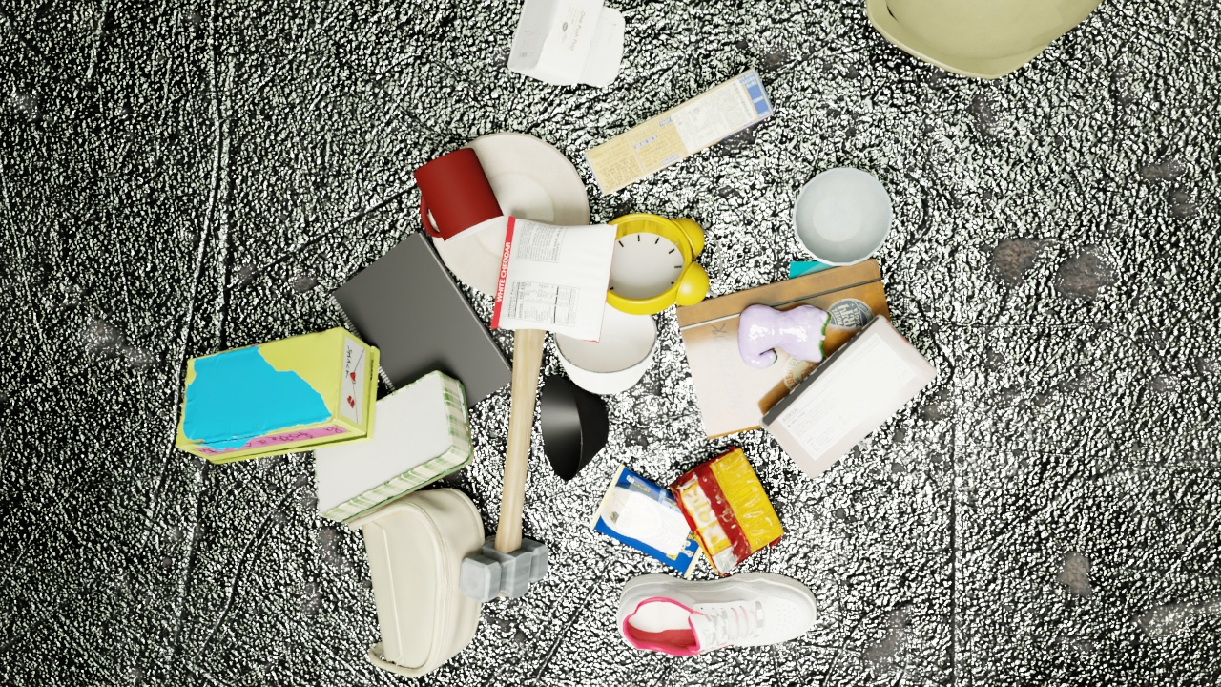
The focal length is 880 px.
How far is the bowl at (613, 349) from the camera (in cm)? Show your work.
Edges: (555, 345), (656, 345)
Actual span ≈ 11.4 cm
Span in pixels = 656 − 555 = 101 px
Distance = focal length × actual span / span in pixels = 880 × 11.4 / 101 = 99.3 cm
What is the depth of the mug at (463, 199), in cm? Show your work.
Edges: (436, 158), (468, 230)
Actual span ≈ 8.8 cm
Span in pixels = √((468 − 436)² + (230 − 158)²) = 79 px
Distance = focal length × actual span / span in pixels = 880 × 8.8 / 79 = 98.0 cm
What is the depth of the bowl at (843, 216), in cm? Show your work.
Edges: (792, 216), (894, 216)
Actual span ≈ 11.2 cm
Span in pixels = 894 − 792 = 102 px
Distance = focal length × actual span / span in pixels = 880 × 11.2 / 102 = 96.6 cm
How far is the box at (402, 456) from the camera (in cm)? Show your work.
Edges: (315, 485), (466, 410)
Actual span ≈ 19.8 cm
Span in pixels = √((466 − 315)² + (485 − 410)²) = 169 px
Distance = focal length × actual span / span in pixels = 880 × 19.8 / 169 = 103.1 cm
